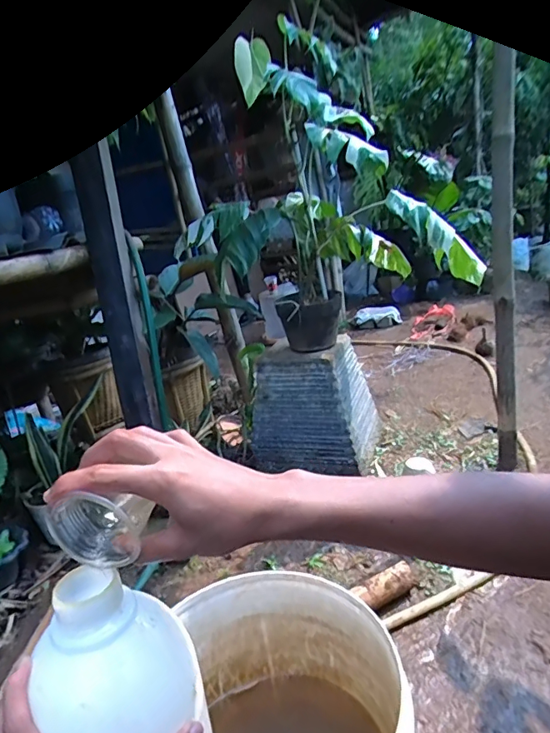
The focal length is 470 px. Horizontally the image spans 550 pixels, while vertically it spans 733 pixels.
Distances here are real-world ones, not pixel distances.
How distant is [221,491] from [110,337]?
1.070 m

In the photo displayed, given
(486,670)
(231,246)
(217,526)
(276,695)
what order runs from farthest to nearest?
(231,246) → (486,670) → (276,695) → (217,526)

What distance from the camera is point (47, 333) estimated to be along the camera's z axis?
1892 mm

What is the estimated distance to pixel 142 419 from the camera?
1308 millimetres

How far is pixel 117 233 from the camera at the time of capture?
4.056ft

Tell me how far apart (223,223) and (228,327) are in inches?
19.80

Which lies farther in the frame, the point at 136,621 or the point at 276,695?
the point at 276,695

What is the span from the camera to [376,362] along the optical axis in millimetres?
2865

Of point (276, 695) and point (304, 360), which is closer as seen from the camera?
point (276, 695)

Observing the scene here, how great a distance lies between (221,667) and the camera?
2.228 ft

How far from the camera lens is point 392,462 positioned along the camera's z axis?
64.73 inches

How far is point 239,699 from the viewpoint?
2.250 feet

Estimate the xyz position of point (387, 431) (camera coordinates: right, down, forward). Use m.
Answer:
(0.441, 0.252, 1.848)

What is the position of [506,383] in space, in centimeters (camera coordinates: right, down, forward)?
(68.3, 5.0, 139.7)

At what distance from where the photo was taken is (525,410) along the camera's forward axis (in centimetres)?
188.7

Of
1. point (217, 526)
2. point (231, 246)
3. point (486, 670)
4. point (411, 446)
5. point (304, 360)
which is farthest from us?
point (411, 446)

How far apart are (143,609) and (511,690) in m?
0.818

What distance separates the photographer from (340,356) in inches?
61.49

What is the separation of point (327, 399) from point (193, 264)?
25.05 inches

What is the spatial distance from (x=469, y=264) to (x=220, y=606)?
47.39 inches

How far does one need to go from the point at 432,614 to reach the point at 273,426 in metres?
0.754

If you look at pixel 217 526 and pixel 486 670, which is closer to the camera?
pixel 217 526

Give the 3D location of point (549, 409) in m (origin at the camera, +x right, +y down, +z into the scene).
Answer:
(1.082, 0.169, 1.862)
